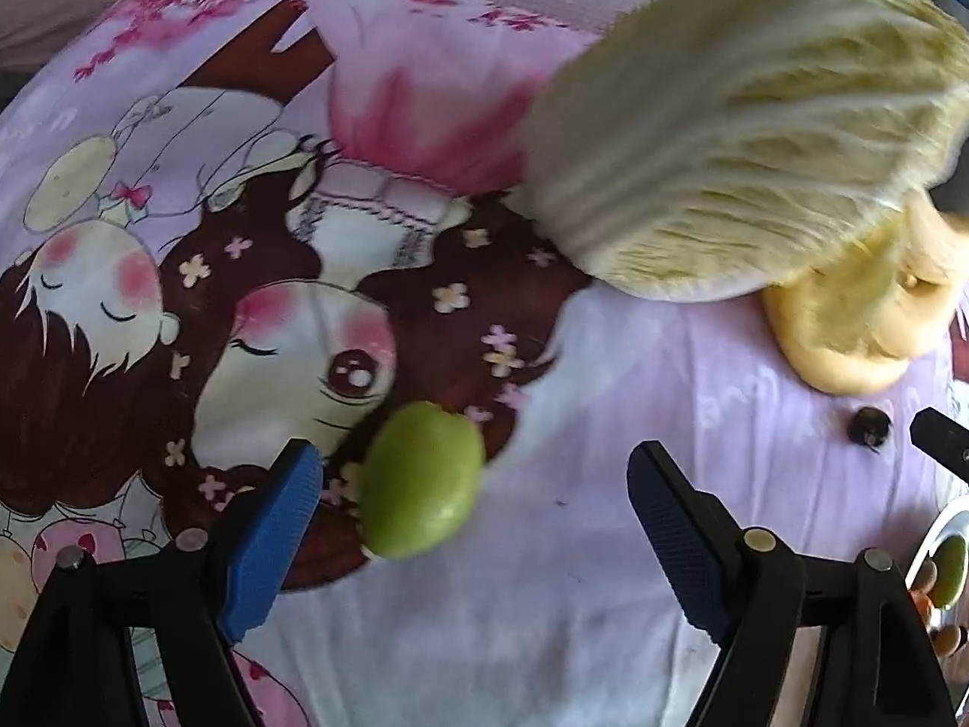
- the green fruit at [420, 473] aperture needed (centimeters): 3.7
